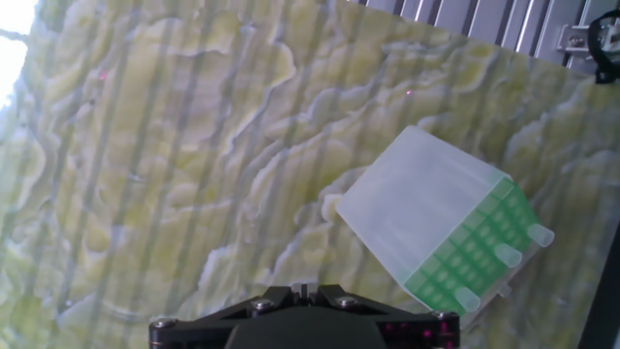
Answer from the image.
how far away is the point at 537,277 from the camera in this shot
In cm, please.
Roughly 51.1 cm.
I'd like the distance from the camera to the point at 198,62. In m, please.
It's about 0.490 m away.
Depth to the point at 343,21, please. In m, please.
Estimated at 0.490 m.
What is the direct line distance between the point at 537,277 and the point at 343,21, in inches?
Close to 14.5 in.
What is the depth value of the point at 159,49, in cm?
Estimated at 48.8 cm.
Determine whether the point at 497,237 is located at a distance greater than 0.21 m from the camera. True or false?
True
